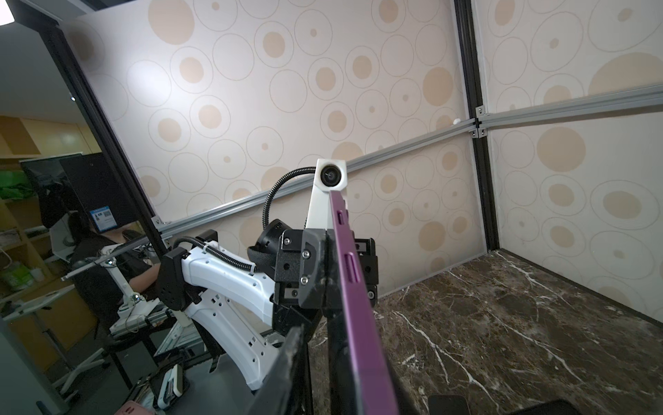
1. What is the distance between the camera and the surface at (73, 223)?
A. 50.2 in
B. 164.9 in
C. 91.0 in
A
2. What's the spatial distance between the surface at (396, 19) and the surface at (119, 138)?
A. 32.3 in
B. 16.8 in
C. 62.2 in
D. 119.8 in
A
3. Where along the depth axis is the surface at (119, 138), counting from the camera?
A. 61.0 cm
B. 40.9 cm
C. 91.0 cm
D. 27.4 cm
A
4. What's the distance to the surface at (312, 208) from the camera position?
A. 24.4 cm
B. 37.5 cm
A
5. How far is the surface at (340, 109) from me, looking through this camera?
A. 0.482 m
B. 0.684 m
B
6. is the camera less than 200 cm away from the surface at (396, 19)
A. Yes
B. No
A
